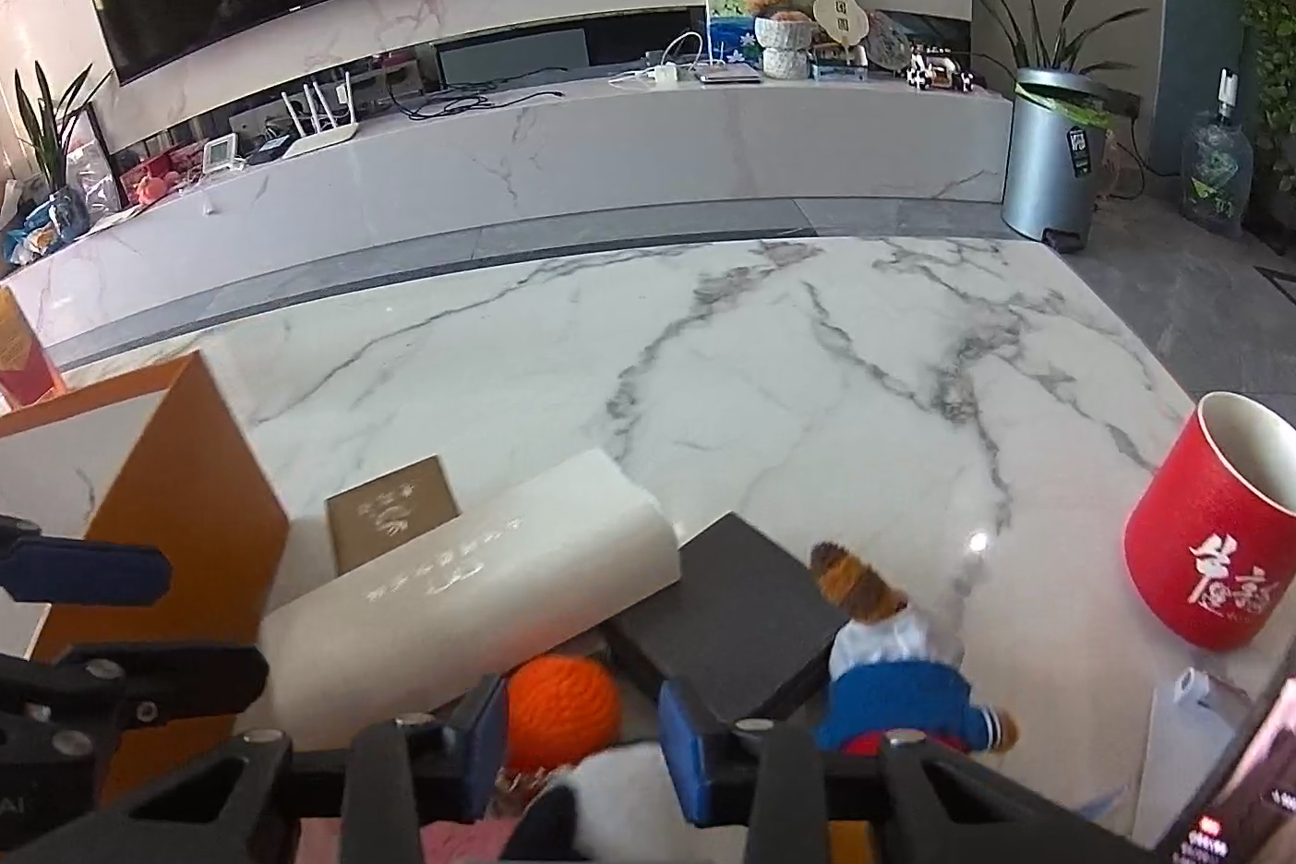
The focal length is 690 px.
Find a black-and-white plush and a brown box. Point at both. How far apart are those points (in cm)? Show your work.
Black-and-white plush: at (599, 792), depth ≈ 16.6 cm
Brown box: at (391, 520), depth ≈ 28.9 cm
Difference in the image plane ≈ 11.2 cm
Depth difference = 28.9 - 16.6 = 12.3 cm
Total distance = √(difference in the image plane² + depth difference²) = √(11.2² + 12.3²) = 16.6 cm
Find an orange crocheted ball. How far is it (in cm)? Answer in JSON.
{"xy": [562, 709], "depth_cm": 21.8}
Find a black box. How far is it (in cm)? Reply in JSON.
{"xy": [728, 626], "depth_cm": 24.1}
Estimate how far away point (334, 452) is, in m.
0.401
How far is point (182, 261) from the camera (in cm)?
164.1
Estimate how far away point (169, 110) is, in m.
1.507
